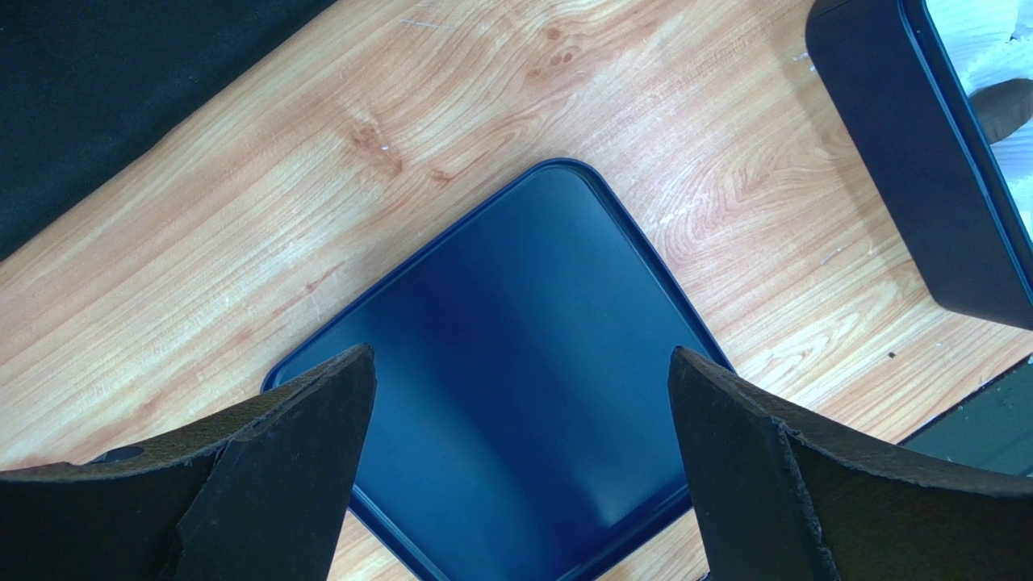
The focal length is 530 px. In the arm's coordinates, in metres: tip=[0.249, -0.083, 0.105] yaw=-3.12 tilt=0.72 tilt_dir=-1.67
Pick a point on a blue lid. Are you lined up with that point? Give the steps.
Blue lid: pixel (525, 323)
Where the gripper would land if lowered straight down: (501, 301)
Error right in the image ~ 0.012 m
Error up in the image ~ -0.011 m
Image right, in the arm's axes = (cos(yaw), sin(yaw)) = (cos(-3.12), sin(-3.12)) = (-1.000, -0.022)
Image up, in the arm's axes = (-sin(yaw), cos(yaw)) = (0.022, -1.000)
Move = error right * image right + error up * image up = 0.012 * (-1.000, -0.022) + (-0.011) * (0.022, -1.000) = (-0.012, 0.011) m
New position = tip + move = (0.249, -0.083) + (-0.012, 0.011) = (0.237, -0.072) m
Length of the move = sqrt((-0.012)**2 + 0.011**2) = 0.016 m
Lined up (within 0.02 m)? 0.016 < 0.02, so yes
